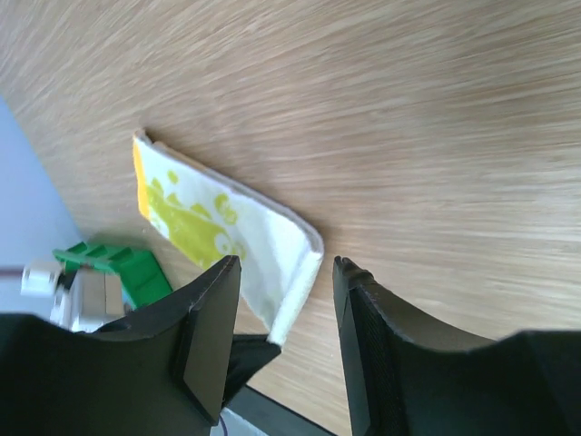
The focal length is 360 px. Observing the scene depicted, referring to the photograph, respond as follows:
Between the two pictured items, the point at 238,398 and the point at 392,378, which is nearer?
the point at 392,378

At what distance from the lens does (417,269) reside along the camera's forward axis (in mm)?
232

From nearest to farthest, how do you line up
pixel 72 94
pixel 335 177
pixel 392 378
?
pixel 392 378 < pixel 335 177 < pixel 72 94

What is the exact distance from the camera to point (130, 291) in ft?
1.61

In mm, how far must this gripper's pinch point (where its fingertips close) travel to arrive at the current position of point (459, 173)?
105

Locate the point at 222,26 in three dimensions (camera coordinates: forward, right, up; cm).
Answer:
(23.8, -4.6, 12.8)

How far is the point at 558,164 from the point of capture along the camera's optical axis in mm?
154

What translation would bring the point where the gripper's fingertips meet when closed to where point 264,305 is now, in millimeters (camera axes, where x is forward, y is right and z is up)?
(195, -24, -67)

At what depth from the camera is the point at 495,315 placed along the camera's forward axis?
21.0 cm

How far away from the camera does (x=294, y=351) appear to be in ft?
1.29

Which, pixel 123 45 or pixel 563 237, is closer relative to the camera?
pixel 563 237

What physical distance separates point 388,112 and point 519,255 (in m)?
0.10

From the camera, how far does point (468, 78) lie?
161mm

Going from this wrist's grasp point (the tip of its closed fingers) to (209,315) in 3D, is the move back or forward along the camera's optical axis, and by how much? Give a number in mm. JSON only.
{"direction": "back", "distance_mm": 56}

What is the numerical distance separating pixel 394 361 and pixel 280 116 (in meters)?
0.21

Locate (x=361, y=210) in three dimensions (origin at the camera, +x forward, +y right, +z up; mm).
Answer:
(237, 47, 5)

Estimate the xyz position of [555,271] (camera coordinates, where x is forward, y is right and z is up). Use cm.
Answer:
(17.7, 13.2, -2.7)

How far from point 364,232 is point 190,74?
7.25 inches

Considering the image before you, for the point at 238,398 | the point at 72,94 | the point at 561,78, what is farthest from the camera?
the point at 238,398

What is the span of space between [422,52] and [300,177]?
0.390 ft

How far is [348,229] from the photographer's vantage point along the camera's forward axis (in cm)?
25.4

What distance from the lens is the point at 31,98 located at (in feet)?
1.80

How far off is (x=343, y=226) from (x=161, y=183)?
0.21 m

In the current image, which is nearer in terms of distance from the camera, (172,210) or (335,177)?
(335,177)

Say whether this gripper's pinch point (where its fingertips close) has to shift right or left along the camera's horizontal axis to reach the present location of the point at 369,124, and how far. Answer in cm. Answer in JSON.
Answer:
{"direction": "right", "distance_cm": 4.8}

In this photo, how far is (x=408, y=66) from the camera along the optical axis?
0.572 feet

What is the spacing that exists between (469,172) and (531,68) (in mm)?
53
